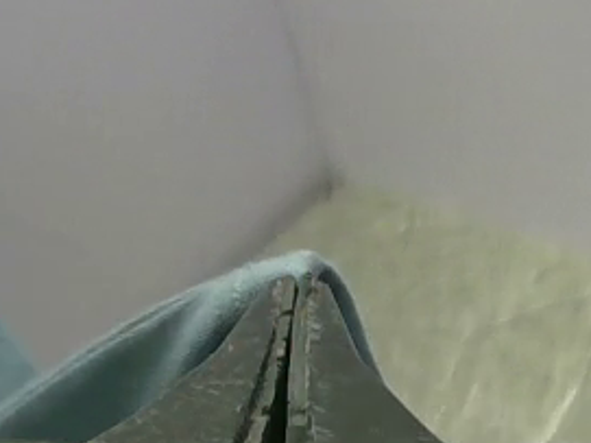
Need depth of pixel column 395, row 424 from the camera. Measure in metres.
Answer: 0.086 metres
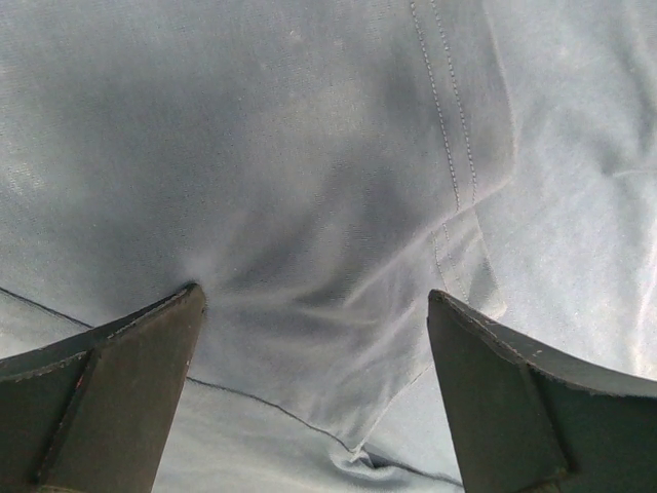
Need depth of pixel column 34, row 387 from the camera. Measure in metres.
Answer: 0.067 metres
